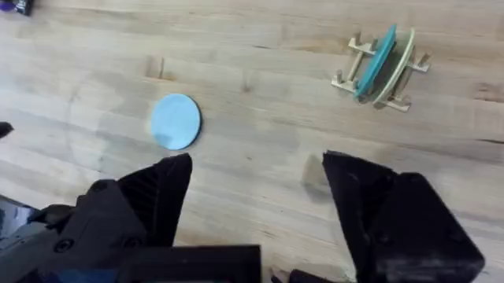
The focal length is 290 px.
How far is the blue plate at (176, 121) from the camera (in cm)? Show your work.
Actual size: about 11.5 cm
Edges: (171, 149), (180, 93)
Size in pixels = sqrt((180 - 171)^2 + (149 - 93)^2) = 57 px
Distance from the camera = focal length * actual size / size in pixels = 290 * 11.5 / 57 = 58.5 cm
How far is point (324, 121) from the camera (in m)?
0.499
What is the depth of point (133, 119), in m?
0.626
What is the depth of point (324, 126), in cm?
49.9
